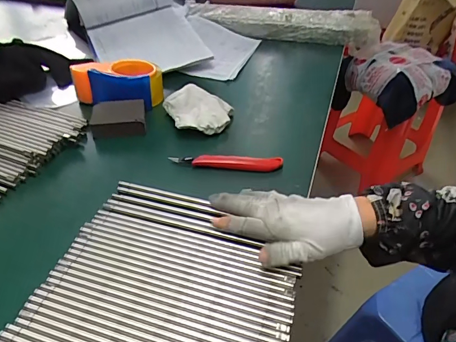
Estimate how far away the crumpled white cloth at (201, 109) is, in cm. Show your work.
Opposite edges: (167, 96), (226, 127)
True span across the view ≈ 10.6 cm
Span in the image = √((226 - 167)² + (127 - 96)²) = 67 px
Focal length ≈ 360 px
Distance from the camera = focal length · true span / span in the image = 360 · 10.6 / 67 = 57.0 cm
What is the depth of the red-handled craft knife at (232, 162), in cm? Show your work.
Opposite edges: (171, 161), (283, 164)
True span across the view ≈ 15.5 cm
Span in the image = √((283 - 171)² + (164 - 161)²) = 112 px
Distance from the camera = focal length · true span / span in the image = 360 · 15.5 / 112 = 49.8 cm
